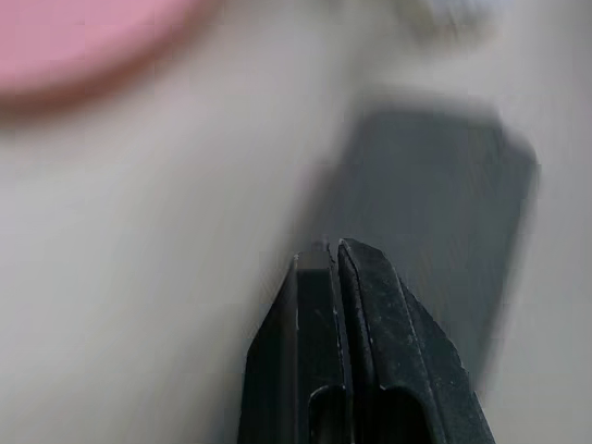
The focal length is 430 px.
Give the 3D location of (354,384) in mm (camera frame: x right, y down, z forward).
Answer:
(9, 24, 62)

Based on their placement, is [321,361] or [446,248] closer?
[321,361]

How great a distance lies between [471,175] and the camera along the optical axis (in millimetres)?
161

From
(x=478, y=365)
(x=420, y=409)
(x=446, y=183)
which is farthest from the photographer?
(x=446, y=183)

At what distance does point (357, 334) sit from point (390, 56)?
0.554ft

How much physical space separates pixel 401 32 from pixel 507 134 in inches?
2.97

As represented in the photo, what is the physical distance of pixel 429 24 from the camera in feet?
0.673

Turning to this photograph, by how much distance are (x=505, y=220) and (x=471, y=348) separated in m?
0.049

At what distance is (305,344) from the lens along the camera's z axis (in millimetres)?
62

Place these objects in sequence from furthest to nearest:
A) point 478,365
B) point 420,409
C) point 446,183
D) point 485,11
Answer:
1. point 485,11
2. point 446,183
3. point 478,365
4. point 420,409

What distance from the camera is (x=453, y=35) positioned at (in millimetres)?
201

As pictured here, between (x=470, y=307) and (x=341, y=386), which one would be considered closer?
(x=341, y=386)

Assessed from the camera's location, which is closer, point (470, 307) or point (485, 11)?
point (470, 307)

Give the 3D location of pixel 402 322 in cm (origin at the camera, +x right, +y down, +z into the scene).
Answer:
(1.6, 1.5, 6.5)

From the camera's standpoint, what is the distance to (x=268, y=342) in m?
0.066

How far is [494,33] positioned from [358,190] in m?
0.110

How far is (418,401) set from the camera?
56mm

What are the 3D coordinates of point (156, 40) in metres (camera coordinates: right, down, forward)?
(-0.072, -0.094, 0.220)

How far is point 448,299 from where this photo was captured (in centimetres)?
13.8

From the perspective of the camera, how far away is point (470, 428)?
2.14 inches

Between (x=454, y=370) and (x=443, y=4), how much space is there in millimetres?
194

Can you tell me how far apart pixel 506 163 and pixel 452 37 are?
0.247ft

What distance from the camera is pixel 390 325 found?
0.212 ft
